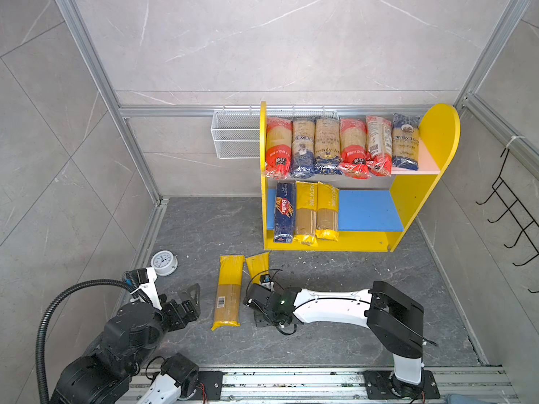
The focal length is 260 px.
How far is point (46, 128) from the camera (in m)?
0.665
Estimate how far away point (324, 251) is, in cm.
104.2
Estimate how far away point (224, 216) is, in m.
1.162
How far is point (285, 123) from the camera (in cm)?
83.3
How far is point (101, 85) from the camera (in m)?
0.847
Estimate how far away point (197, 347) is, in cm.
82.1
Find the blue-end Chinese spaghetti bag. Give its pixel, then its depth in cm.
(328, 161), 70.5 cm
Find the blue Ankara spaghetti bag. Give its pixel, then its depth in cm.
(406, 127), 82.0 cm
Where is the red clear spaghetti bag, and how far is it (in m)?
(278, 133), 0.794 m
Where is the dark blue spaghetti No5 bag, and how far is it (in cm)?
(285, 202), 95.9 cm
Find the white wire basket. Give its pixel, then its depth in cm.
(239, 127), 93.9 cm
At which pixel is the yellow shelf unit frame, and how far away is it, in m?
(439, 149), 0.781 m
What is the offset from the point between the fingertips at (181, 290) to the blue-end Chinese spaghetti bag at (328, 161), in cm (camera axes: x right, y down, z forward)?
36.6, -32.5, 7.5
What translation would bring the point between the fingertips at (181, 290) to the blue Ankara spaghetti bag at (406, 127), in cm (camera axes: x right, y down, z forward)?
63.3, -45.5, 19.1
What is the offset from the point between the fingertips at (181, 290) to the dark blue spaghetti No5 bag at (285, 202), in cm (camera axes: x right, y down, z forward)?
26.6, -23.1, 32.9
